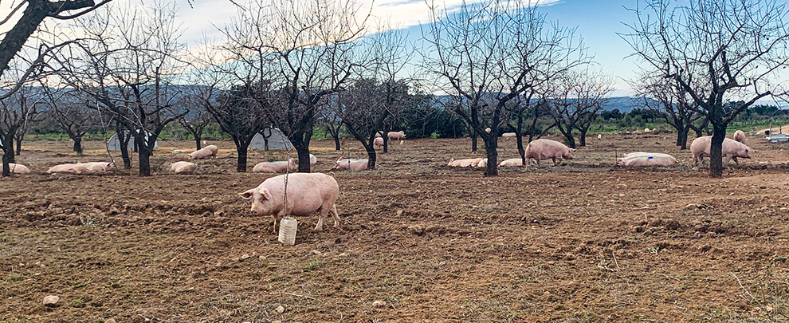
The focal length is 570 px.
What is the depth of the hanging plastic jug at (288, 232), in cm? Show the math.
Opposite edges: (289, 216), (285, 245)
Physical span ≈ 34.7 cm
Apparent span = sqrt((289 - 285)^2 + (245 - 216)^2) = 29 px
Depth = focal length * physical span / apparent span = 570 * 34.7 / 29 = 682.0 cm
